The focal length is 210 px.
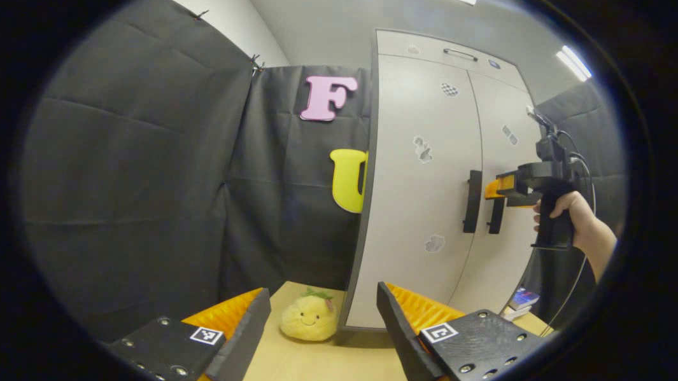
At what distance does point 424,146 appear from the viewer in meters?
0.445

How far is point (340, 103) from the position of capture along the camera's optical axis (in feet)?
3.240

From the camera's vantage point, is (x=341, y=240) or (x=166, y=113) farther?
(x=341, y=240)

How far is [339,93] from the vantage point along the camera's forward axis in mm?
989

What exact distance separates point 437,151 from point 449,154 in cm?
3.4

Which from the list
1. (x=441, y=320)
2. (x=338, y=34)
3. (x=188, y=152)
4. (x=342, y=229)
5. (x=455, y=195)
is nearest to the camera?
(x=441, y=320)

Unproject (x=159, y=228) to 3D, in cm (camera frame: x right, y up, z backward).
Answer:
(-69.4, -17.5, -55.1)

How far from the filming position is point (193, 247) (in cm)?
73.1

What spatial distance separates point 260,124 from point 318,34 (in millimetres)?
1923

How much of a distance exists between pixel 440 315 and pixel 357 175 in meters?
0.851

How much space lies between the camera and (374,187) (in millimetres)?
457

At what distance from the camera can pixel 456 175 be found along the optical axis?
440 millimetres

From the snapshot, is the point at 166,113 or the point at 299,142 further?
the point at 299,142

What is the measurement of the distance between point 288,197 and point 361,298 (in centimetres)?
66.5

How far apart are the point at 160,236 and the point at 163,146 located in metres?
0.410

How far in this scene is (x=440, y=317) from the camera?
0.303ft

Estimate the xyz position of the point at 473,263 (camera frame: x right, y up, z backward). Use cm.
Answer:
(37.4, -22.3, -43.5)

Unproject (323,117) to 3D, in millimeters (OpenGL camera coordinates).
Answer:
(-74, 432, -994)

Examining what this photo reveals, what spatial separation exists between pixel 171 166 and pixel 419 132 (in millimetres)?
882

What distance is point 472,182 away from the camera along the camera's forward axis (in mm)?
413

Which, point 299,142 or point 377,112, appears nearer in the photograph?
point 377,112

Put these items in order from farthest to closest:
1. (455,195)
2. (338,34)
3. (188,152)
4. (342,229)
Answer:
1. (338,34)
2. (342,229)
3. (188,152)
4. (455,195)

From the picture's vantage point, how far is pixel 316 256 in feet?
3.186
